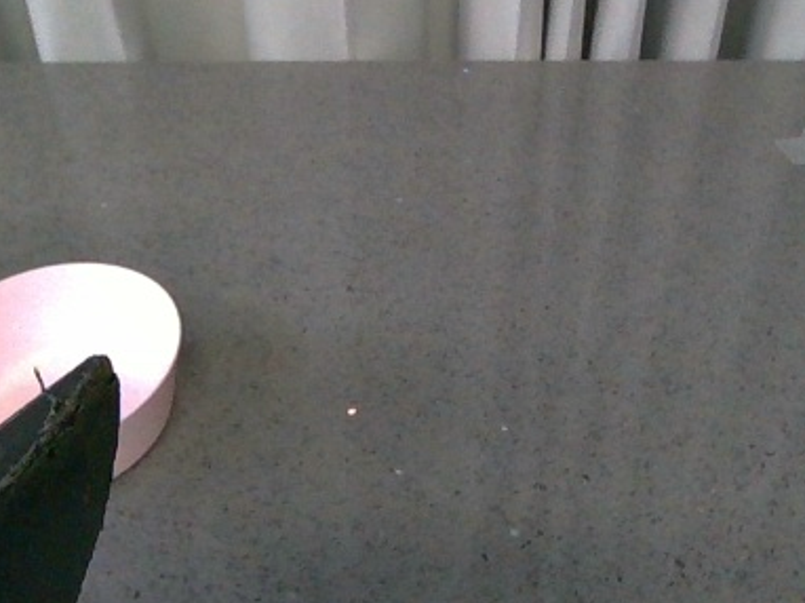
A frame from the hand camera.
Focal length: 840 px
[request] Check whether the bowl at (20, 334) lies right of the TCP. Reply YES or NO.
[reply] NO
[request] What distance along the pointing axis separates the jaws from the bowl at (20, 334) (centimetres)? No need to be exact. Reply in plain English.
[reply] Looking down the gripper's axis, the fingertips are behind the bowl at (20, 334) by 25 centimetres.
